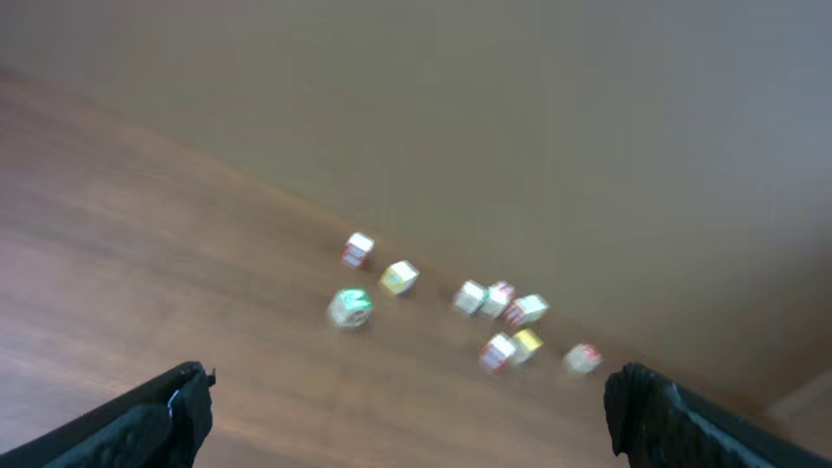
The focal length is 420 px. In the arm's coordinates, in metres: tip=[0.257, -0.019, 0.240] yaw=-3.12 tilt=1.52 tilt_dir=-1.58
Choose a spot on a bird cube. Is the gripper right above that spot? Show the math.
Bird cube: at (351, 306)
Spot straight below the gripper: below the picture
Gap right in the picture ≈ 0.043 m
Gap up in the picture ≈ 0.291 m
Picture right, in the arm's axes = (cos(yaw), sin(yaw)) = (cos(-3.12), sin(-3.12)) = (-1.000, -0.022)
Picture up, in the arm's axes = (-sin(yaw), cos(yaw)) = (0.022, -1.000)
Move = gap right · picture right + gap up · picture up = 0.043 · (-1.000, -0.022) + 0.291 · (0.022, -1.000) = (-0.037, -0.292) m
New position = tip + move = (0.257, -0.019) + (-0.037, -0.292) = (0.220, -0.311) m
Length of the move = √((-0.037)² + (-0.292)²) = 0.294 m
Lined up (within 0.02 m)? 0.294 ≥ 0.02, so no
